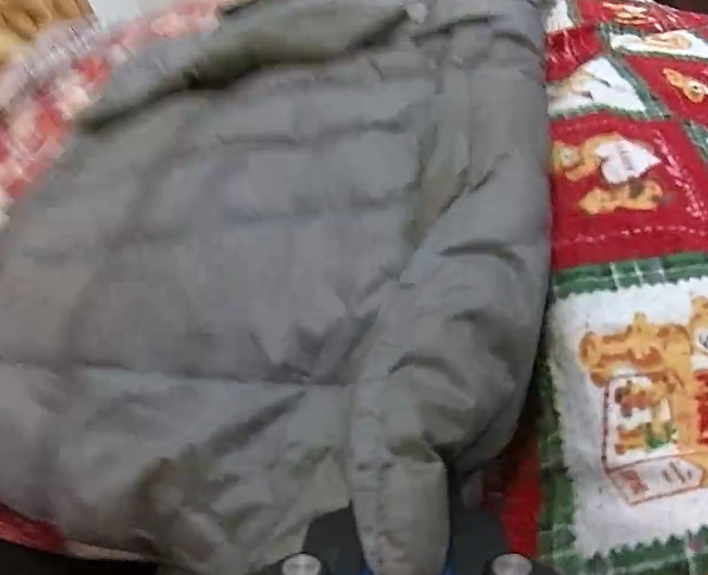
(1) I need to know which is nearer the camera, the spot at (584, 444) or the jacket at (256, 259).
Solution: spot at (584, 444)
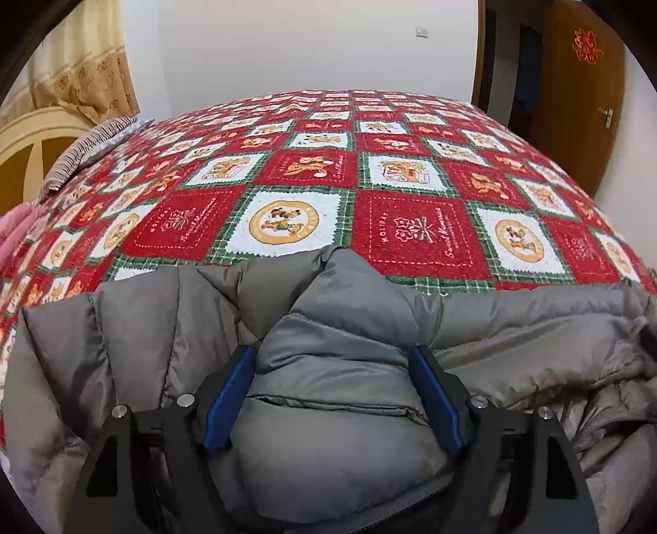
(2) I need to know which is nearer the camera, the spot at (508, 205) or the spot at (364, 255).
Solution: spot at (364, 255)
